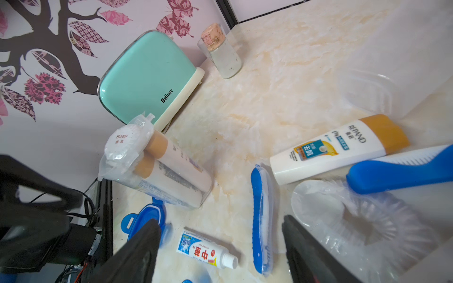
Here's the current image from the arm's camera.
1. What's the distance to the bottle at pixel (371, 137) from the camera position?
151 millimetres.
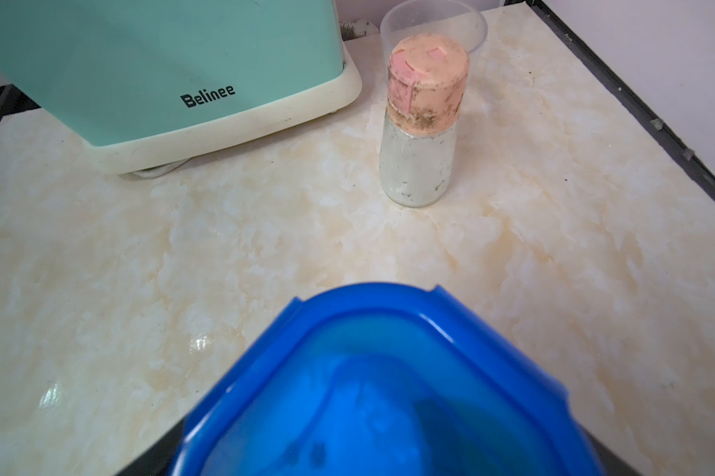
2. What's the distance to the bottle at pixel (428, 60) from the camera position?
155 millimetres.
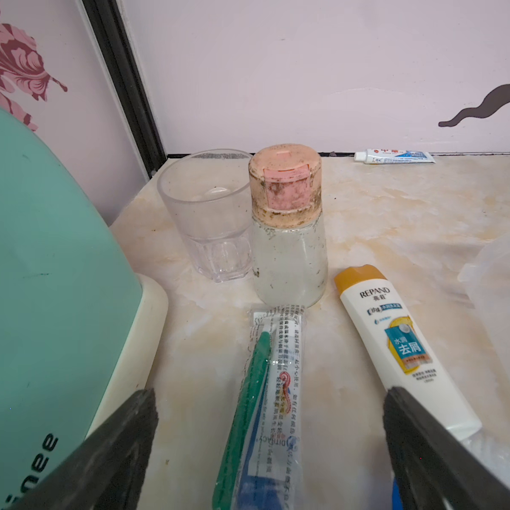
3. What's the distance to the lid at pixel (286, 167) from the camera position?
171 millimetres.
